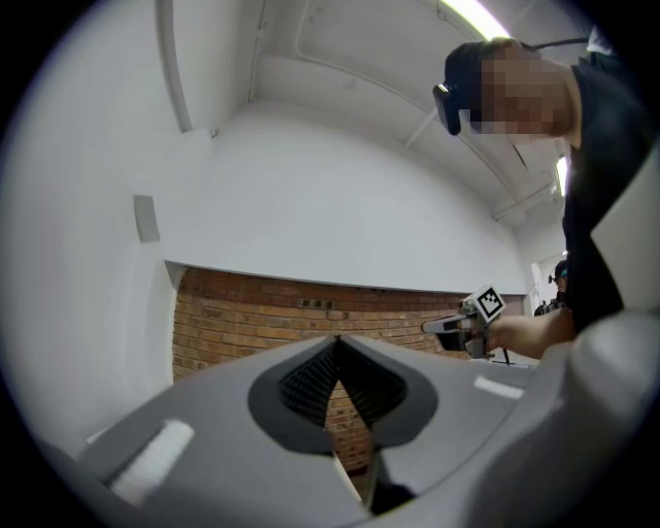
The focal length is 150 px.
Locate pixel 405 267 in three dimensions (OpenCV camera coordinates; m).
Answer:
(0.473, 0.038, 0.938)

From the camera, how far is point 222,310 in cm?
69.5

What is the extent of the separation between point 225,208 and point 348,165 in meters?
0.874

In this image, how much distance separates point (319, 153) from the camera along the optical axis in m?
0.991

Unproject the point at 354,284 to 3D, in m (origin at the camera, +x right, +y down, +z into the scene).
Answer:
(0.116, 0.117, 0.799)

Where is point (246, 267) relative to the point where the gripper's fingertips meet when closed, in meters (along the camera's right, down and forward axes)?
(-0.397, -0.026, 0.548)

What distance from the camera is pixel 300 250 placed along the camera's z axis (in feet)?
2.487

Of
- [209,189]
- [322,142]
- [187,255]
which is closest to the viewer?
[187,255]

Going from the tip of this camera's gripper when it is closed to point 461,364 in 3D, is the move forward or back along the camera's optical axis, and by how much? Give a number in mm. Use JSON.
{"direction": "back", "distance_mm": 57}

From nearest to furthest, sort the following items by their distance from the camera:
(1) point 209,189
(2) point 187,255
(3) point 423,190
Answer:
(2) point 187,255, (1) point 209,189, (3) point 423,190

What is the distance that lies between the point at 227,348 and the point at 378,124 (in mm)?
2284

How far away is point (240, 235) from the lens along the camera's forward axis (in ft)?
2.244

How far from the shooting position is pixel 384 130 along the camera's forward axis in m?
1.363

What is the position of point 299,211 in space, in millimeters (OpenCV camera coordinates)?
(-176, -272, 814)

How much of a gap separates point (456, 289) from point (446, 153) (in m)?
1.711

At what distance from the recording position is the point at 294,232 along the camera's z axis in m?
0.773

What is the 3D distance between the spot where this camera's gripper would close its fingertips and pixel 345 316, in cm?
82.9

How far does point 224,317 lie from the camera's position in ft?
2.263

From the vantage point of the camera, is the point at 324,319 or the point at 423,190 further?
the point at 423,190

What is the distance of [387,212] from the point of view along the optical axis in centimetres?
101.8

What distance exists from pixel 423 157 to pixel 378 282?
178.5 cm

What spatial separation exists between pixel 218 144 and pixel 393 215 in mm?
1328

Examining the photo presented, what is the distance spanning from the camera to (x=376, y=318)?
943 millimetres

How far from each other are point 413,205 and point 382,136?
36.44 inches

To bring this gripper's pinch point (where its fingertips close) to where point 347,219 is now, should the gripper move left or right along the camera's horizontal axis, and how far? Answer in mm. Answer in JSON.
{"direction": "right", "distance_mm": 81}

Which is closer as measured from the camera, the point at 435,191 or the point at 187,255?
the point at 187,255
